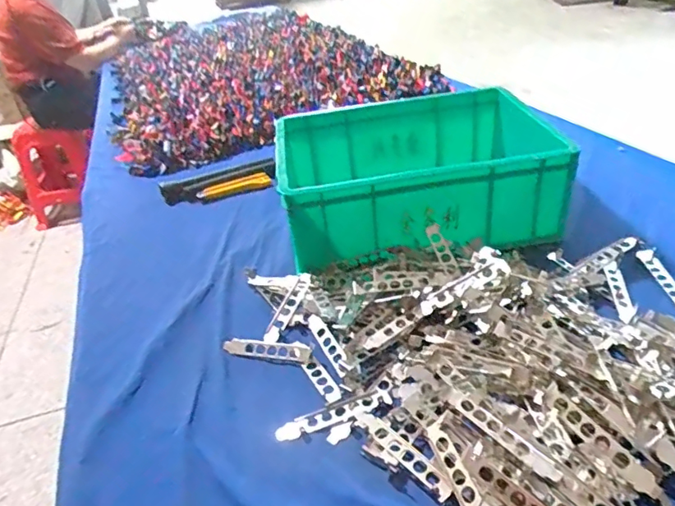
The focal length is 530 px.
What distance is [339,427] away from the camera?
54.3cm

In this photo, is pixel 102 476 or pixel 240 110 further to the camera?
pixel 240 110

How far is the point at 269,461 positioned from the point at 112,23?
247.5 cm

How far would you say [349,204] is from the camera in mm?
713

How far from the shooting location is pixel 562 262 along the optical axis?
27.82 inches

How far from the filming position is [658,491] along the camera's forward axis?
0.440 m

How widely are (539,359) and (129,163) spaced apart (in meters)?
1.002

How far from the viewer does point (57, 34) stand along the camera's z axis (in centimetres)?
221.5

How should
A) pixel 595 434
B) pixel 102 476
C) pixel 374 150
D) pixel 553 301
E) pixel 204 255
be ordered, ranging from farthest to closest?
1. pixel 374 150
2. pixel 204 255
3. pixel 553 301
4. pixel 102 476
5. pixel 595 434

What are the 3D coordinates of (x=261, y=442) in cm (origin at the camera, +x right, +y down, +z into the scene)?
(-7.8, 19.3, 54.2)

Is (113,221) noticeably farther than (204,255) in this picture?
Yes

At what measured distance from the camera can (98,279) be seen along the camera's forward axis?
825 millimetres

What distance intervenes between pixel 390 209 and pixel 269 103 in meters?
0.824

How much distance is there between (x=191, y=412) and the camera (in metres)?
0.579

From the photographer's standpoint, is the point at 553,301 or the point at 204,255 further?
the point at 204,255

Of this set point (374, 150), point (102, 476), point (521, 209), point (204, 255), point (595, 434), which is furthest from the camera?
point (374, 150)

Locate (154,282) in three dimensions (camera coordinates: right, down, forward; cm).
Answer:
(-27.3, 4.4, 79.5)

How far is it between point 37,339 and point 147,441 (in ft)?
5.480

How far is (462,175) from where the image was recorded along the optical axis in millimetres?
705

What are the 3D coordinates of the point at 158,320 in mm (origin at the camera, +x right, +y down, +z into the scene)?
(-239, 91, 712)

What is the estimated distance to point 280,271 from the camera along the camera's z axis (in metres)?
0.798

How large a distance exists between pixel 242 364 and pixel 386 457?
0.223 meters

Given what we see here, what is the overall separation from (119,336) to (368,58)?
130.7cm
